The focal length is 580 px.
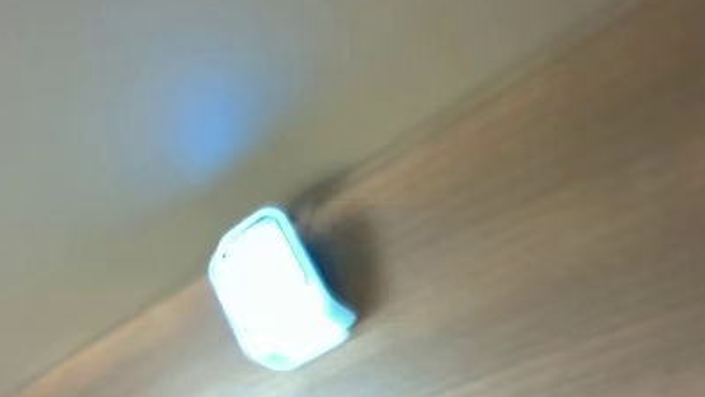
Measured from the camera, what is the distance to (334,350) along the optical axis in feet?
1.793

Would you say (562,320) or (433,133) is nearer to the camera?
(562,320)

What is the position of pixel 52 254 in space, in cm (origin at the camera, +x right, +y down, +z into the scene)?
(-30.7, 5.8, 56.8)

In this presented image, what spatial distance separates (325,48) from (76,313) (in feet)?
1.503

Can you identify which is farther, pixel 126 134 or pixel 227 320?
pixel 227 320

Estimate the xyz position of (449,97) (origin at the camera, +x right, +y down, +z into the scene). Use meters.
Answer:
(0.093, -0.096, 0.565)

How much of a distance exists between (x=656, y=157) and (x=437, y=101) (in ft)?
0.647

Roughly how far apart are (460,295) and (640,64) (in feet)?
0.794

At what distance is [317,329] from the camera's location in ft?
1.732

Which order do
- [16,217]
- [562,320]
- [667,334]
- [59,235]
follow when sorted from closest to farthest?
[667,334] → [562,320] → [16,217] → [59,235]

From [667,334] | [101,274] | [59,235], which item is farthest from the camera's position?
[101,274]

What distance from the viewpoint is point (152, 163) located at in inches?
20.08

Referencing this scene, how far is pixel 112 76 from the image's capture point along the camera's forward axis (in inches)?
16.55

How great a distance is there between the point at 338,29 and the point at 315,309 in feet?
0.783

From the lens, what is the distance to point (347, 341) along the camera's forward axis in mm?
543

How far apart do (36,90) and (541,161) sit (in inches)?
15.98

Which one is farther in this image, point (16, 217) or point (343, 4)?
point (16, 217)

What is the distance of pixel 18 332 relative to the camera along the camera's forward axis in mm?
673

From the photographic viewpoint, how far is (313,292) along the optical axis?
508 mm

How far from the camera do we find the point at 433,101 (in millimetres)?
561

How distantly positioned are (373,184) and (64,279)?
35.5 cm

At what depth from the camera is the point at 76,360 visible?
0.746 meters

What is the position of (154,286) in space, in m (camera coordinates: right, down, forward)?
(-0.241, 0.108, 0.681)
